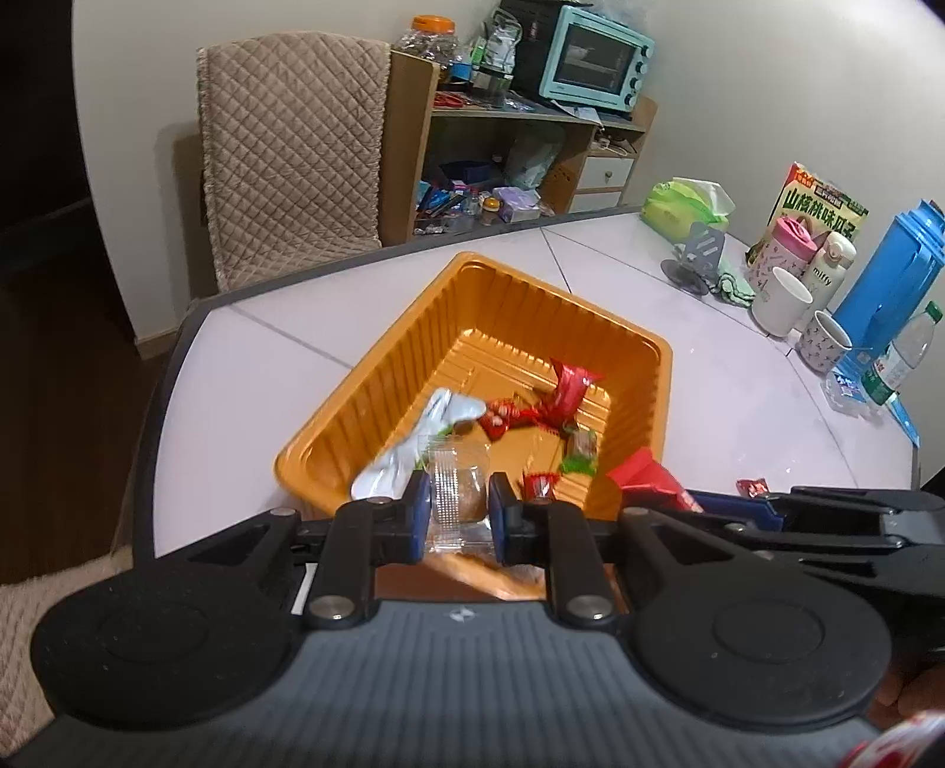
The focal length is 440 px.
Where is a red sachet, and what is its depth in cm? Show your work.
Position in the image: (559, 406)
Edges: (557, 428), (577, 366)
Size in the image = √((577 − 557)² + (428 − 366)²) = 65 px
Physical size ≈ 5.4 cm
Distance from the camera = focal length × physical size / size in the image = 440 × 5.4 / 65 = 36.6 cm
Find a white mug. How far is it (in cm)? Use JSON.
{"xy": [782, 299], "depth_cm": 52.7}
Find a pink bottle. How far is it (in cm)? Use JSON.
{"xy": [789, 249], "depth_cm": 57.0}
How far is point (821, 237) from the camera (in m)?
0.605
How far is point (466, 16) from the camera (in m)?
0.988
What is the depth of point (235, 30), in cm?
70.2
